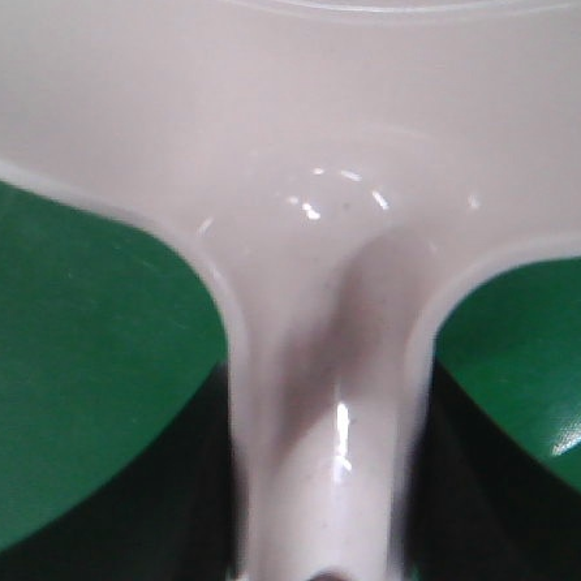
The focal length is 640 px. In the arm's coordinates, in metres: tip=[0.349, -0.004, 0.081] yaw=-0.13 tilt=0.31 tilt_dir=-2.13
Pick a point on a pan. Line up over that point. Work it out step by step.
Pan: at (341, 112)
Spot straight below the gripper: (323, 399)
Gap right in the image ≈ -0.002 m
Gap up in the image ≈ 0.045 m
Image right, in the arm's axes = (cos(yaw), sin(yaw)) = (cos(-0.13), sin(-0.13)) = (0.992, -0.130)
Image up, in the arm's axes = (-sin(yaw), cos(yaw)) = (0.130, 0.992)
Move = gap right × image right + gap up × image up = -0.002 × (0.992, -0.130) + 0.045 × (0.130, 0.992) = (0.004, 0.045) m
Target = tip + move = (0.349, -0.004) + (0.004, 0.045) = (0.353, 0.041) m
Distance to move = √(0.004² + 0.045²) = 0.045 m
Lined up before the move (within 0.02 m)? 0.045 ≥ 0.02, so no
